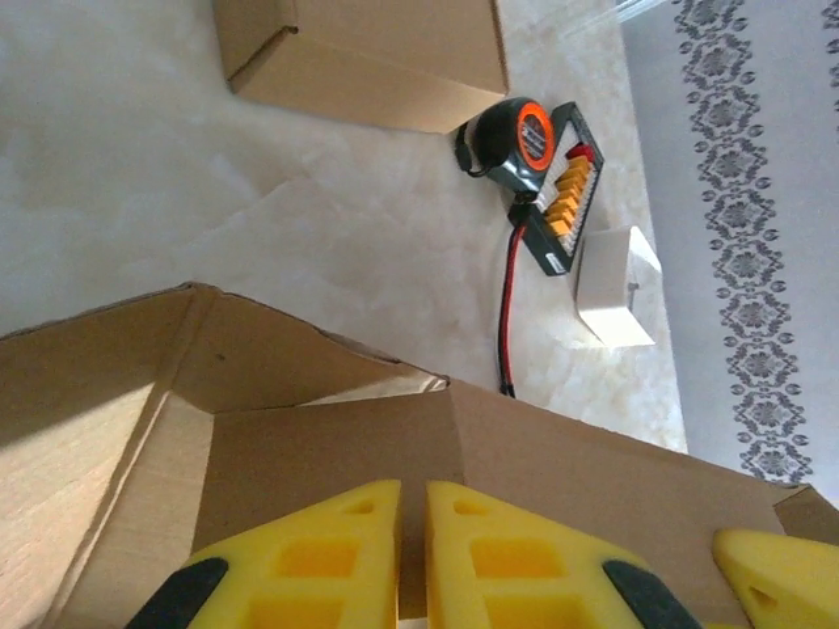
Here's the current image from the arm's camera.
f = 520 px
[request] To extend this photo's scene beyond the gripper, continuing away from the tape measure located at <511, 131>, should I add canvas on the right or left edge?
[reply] left
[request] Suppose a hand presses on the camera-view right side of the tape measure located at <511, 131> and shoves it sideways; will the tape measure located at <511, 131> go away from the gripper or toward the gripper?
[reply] toward the gripper
